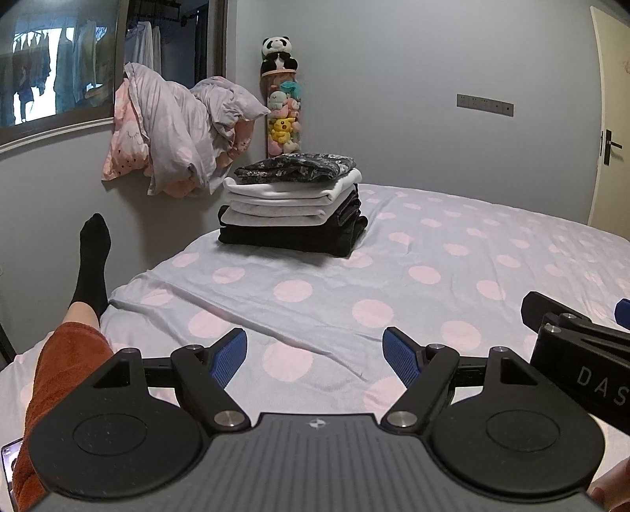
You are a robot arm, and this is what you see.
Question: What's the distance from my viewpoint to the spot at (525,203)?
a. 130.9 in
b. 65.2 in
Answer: b

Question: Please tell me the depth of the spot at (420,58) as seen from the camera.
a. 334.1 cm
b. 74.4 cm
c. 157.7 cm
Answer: c

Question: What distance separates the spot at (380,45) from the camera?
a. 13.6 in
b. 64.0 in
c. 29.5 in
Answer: b

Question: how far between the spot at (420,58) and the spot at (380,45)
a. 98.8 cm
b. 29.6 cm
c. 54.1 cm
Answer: b

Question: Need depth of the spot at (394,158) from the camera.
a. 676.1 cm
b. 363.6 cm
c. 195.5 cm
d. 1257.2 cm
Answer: c

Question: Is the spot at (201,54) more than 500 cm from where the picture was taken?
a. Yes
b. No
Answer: b

